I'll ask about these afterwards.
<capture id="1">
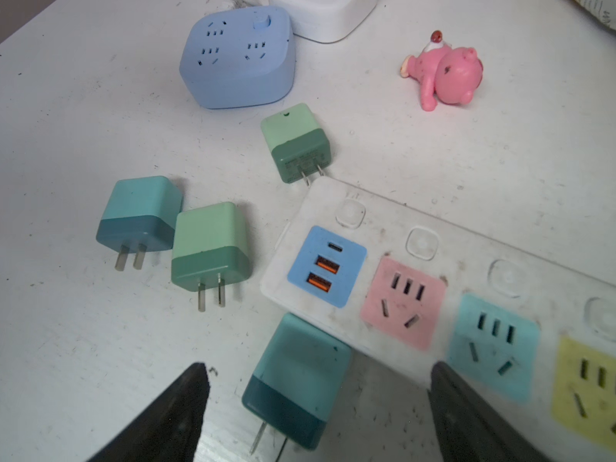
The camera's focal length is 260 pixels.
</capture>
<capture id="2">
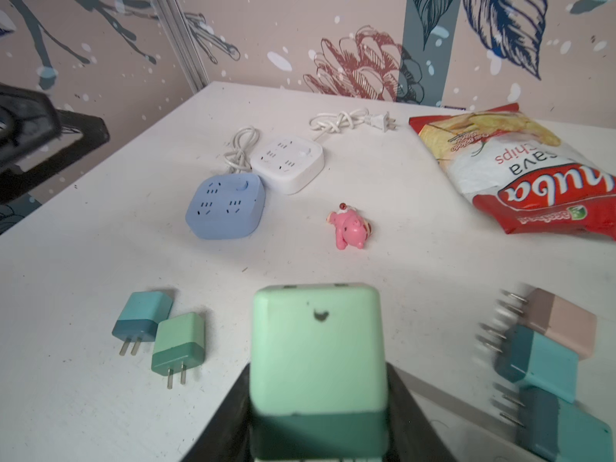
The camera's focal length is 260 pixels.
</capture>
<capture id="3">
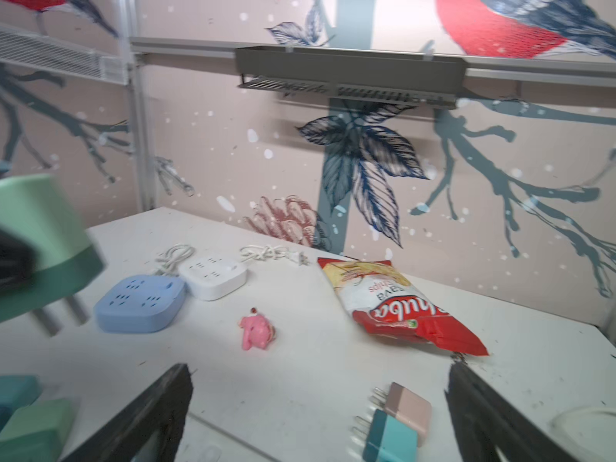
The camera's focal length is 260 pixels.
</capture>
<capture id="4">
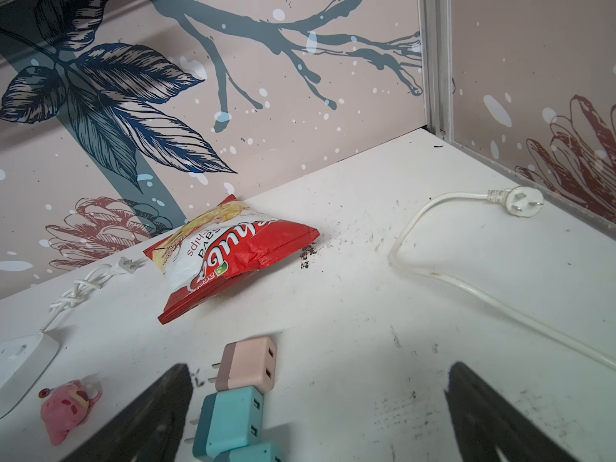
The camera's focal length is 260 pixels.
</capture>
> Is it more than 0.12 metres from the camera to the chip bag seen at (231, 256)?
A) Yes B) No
A
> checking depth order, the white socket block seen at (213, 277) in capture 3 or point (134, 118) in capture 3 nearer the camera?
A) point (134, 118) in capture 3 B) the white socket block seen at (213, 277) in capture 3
B
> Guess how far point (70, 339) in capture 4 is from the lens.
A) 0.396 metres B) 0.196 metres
A
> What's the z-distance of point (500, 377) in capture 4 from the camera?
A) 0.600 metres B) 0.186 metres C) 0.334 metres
B
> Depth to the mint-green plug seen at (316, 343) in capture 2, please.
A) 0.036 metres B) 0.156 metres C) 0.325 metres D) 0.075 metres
D
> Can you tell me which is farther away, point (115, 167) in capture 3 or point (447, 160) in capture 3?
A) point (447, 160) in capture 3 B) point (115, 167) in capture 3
B
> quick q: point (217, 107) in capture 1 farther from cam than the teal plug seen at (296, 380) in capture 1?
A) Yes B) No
A
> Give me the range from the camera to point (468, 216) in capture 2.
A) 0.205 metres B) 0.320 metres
B
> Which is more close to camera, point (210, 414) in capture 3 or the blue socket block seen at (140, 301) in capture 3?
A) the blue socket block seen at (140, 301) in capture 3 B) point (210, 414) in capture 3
B
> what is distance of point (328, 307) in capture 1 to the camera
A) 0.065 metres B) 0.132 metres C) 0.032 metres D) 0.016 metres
B
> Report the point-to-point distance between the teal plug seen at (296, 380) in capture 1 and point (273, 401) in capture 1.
0.013 metres.
